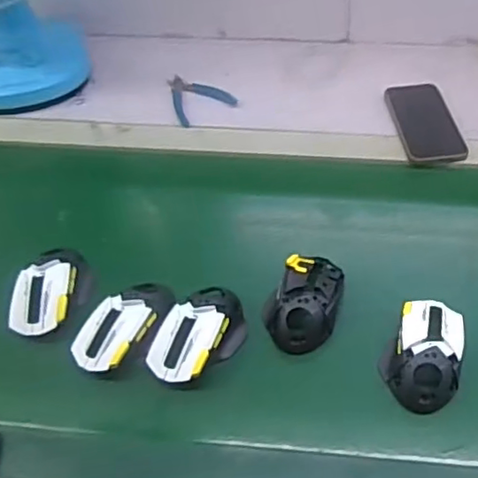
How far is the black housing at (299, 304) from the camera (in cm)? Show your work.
Opposite edges: (319, 257), (287, 354)
Physical size: about 10.7 cm
Size in pixels = sqrt((319 - 287)^2 + (354 - 257)^2) = 102 px
Focal length: about 600 px
Depth = focal length * physical size / size in pixels = 600 * 10.7 / 102 = 62.9 cm
